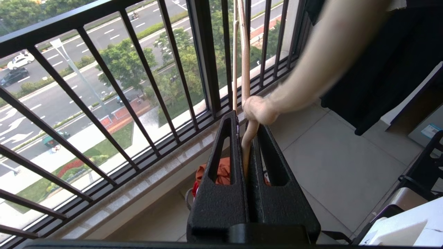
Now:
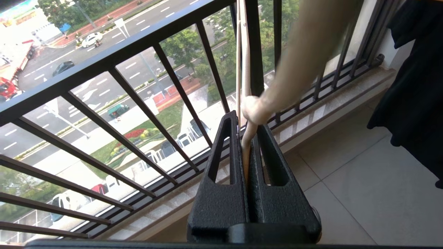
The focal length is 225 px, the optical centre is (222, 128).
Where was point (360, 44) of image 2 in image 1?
[290, 43]
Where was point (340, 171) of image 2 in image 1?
[288, 149]
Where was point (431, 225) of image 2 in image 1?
[359, 183]
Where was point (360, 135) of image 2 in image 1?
[300, 120]
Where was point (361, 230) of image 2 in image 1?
[310, 196]
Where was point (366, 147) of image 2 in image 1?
[306, 128]
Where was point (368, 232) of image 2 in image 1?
[316, 197]
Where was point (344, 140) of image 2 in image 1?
[288, 124]
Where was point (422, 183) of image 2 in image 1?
[350, 152]
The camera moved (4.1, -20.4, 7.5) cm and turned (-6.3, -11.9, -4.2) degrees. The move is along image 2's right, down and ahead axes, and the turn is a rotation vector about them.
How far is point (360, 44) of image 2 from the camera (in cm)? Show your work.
In image 1: (290, 43)
Lens distortion: small
Corrected for the turn = (290, 43) rotated by (6.3, 11.9, 4.2) degrees = (359, 11)
Disparity in y = 11 − 44 = -33 px
Pixels from centre = 11 − 128 = -117 px
Depth = (focal length × move down − pixels from centre × move ahead) ÷ disparity = (225 × (-20.4) − (-117) × 7.5) ÷ (-33) = (-4590 − (-877.5)) ÷ (-33) = -3712.5 ÷ (-33) = 112.5 cm
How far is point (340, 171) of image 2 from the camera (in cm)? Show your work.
In image 1: (288, 149)
Lens distortion: small
Corrected for the turn = (288, 149) rotated by (6.3, 11.9, 4.2) degrees = (341, 132)
Disparity in y = 132 − 171 = -39 px
Pixels from centre = 132 − 128 = 4 px
Depth = (focal length × move down − pixels from centre × move ahead) ÷ disparity = (225 × (-20.4) − 4 × 7.5) ÷ (-39) = (-4590 − 30) ÷ (-39) = -4620 ÷ (-39) = 118.5 cm
